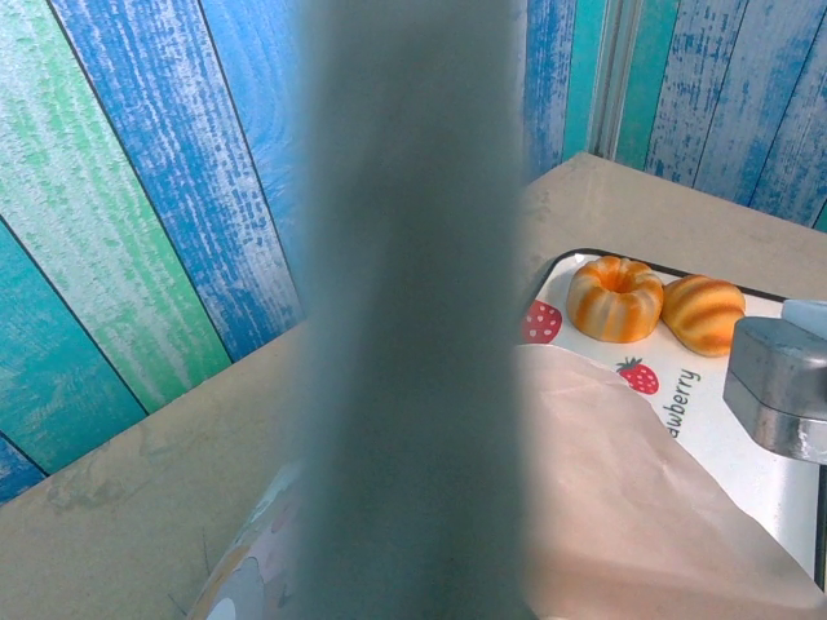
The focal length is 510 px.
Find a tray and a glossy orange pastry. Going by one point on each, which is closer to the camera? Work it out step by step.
Tray: at (779, 490), depth ≈ 36.9 cm
Glossy orange pastry: at (615, 293), depth ≈ 47.3 cm
Compare the depths: 36.9 < 47.3
Answer: tray
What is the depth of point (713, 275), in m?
0.551
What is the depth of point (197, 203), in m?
0.442
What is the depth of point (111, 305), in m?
0.432
